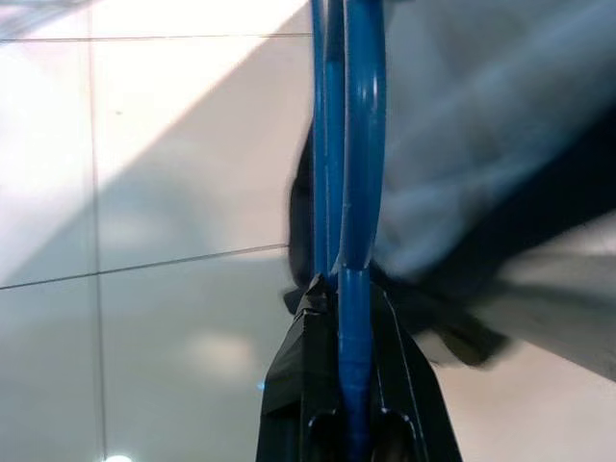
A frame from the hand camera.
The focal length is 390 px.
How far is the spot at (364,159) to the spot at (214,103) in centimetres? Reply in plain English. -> The real-world distance between the spot at (364,159) and the spot at (214,103) is approximately 82.0 centimetres.
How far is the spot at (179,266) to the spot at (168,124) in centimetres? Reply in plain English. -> The real-world distance between the spot at (179,266) and the spot at (168,124) is approximately 28.9 centimetres.
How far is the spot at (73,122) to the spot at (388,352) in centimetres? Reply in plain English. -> The real-world distance between the spot at (73,122) and the spot at (388,352) is approximately 85.0 centimetres.
